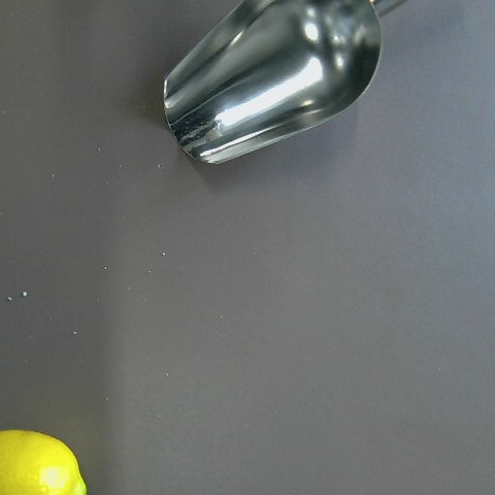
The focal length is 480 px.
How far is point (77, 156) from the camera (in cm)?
34.1
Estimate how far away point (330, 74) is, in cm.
31.6
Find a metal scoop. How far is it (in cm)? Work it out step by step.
Position in the image: (275, 77)
Opposite edges: (164, 110), (378, 22)
Span in the image = √((378 - 164)² + (110 - 22)²) = 231 px
True span ≈ 15.0 cm
Depth = focal length × true span / span in the image = 480 × 15.0 / 231 = 31.2 cm
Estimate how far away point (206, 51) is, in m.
0.317
